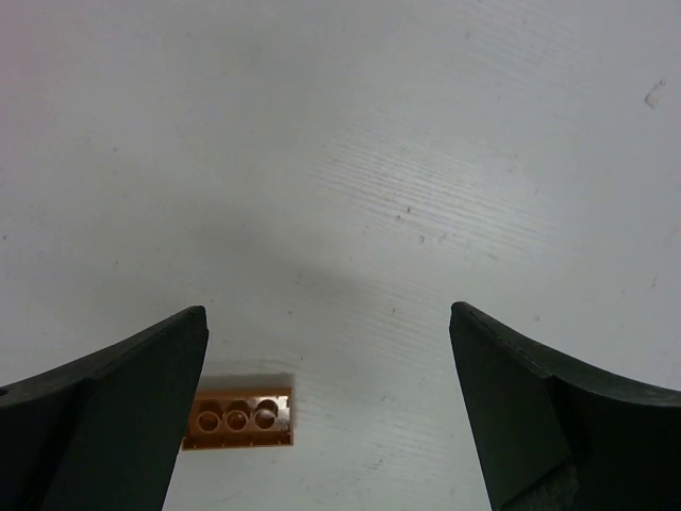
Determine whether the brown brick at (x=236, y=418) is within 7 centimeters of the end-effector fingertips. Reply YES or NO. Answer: NO
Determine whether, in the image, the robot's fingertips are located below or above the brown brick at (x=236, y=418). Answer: above
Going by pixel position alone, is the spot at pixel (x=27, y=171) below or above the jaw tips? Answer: above
